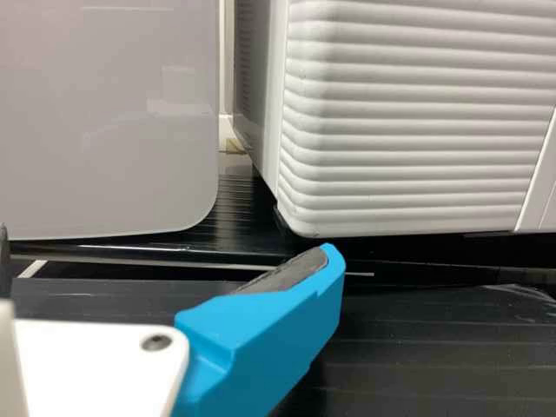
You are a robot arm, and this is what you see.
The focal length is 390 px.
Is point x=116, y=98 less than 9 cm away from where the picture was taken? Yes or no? No
